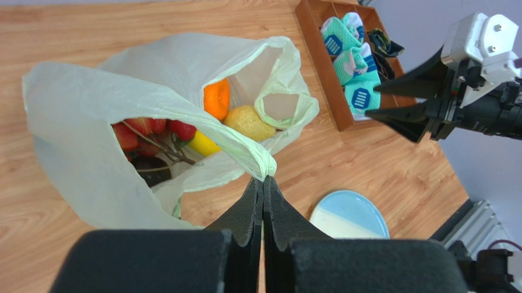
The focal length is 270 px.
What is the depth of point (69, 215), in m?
0.35
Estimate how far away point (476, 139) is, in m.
0.73
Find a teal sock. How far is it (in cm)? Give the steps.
Pixel: (339, 40)
Opposite edges: (332, 17), (345, 49)
Size in the image = sqrt((345 - 332)**2 + (49 - 17)**2) = 35 px
Physical size ~ 7.9 cm
Distance = focal length * physical size / size in the image = 270 * 7.9 / 35 = 60.9 cm
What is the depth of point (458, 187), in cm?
73.8
